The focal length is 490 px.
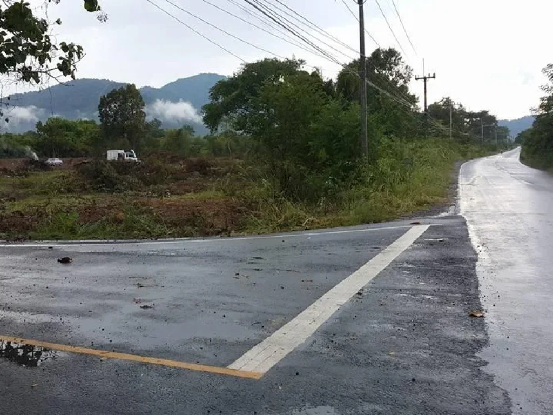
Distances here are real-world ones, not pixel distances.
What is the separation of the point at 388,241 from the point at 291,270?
119 inches

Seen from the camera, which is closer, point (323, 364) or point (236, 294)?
point (323, 364)

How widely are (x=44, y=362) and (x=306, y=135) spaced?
16108 mm

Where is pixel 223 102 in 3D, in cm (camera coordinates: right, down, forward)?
(-596, -1171, 5544)

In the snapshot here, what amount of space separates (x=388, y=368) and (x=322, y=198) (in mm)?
12965

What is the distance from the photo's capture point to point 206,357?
4176 millimetres

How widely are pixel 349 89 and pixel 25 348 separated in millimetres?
26848

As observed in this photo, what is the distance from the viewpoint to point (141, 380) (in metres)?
3.80

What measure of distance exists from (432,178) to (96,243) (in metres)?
17.3

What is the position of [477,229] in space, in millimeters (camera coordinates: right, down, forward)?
(4298, 480, 10594)

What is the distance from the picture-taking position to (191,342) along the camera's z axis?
4531mm

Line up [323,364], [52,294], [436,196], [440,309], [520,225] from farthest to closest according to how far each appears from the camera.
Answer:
[436,196]
[520,225]
[52,294]
[440,309]
[323,364]

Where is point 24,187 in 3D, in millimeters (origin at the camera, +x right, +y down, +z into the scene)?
(-15420, -1237, 30203)

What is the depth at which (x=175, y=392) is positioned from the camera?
3.58m

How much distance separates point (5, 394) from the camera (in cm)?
363

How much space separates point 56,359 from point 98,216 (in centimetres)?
1028

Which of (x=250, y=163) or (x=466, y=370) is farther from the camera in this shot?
(x=250, y=163)

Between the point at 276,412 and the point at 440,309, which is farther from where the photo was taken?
the point at 440,309

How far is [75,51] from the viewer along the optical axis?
12.4ft

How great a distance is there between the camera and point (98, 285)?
6922 millimetres

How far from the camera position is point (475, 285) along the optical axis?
20.5 feet

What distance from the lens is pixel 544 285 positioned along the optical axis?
6180 mm

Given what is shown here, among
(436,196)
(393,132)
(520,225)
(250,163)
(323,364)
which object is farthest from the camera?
(393,132)
